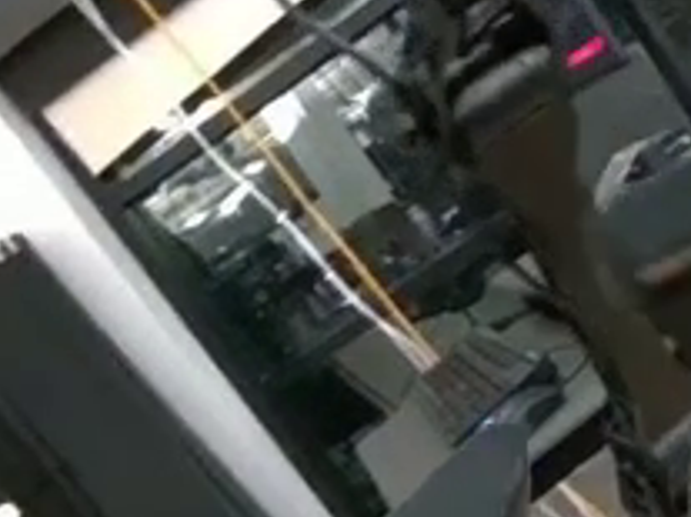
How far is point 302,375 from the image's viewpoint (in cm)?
370.2

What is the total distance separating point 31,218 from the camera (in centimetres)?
367.4

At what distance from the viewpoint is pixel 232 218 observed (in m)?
3.71

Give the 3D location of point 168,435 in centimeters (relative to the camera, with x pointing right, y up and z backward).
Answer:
(-53.1, -55.0, -349.0)

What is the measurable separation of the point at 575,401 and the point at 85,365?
2586 mm

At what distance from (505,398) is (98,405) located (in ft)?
7.89

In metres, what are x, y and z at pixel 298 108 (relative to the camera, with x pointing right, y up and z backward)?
(-0.137, 0.491, -3.632)

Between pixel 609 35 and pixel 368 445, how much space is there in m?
0.70

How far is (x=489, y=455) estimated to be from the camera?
0.09m

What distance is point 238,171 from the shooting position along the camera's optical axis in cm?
368.5

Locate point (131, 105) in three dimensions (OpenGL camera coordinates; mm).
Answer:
(-674, 499, -3696)

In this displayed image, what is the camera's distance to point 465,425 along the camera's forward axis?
131.7 cm

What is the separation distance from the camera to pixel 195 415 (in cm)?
373.8

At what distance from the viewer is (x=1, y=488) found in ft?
2.50

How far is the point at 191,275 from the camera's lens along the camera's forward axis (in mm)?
3756
